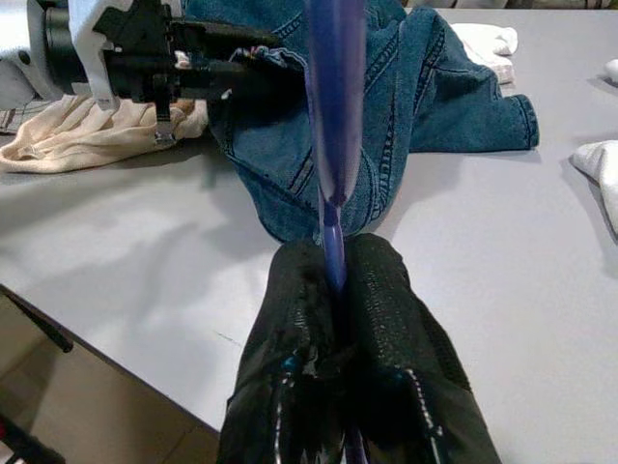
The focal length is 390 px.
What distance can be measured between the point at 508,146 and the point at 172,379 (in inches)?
12.07

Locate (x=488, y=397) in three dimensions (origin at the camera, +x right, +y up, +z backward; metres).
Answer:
(0.084, -0.080, -0.181)

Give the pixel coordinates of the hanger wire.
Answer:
(333, 145)

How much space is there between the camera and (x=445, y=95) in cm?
31.1

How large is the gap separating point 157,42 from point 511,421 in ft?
0.871

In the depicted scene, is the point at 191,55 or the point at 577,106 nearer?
the point at 191,55

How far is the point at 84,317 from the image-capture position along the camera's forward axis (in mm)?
223

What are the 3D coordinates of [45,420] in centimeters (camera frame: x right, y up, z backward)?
(-61.4, -45.3, -90.4)

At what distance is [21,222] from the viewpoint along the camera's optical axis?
28.3cm

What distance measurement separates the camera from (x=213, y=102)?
0.295m

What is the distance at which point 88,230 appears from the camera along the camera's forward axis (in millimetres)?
277

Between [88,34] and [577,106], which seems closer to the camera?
[88,34]

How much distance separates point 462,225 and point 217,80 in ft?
0.626

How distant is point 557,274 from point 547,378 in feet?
0.245

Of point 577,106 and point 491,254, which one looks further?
point 577,106

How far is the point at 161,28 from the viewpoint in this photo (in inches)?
8.57

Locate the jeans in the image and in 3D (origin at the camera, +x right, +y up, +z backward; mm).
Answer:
(386, 116), at (53, 75, -265)

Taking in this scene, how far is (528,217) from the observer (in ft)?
0.896

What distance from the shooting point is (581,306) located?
21.6cm
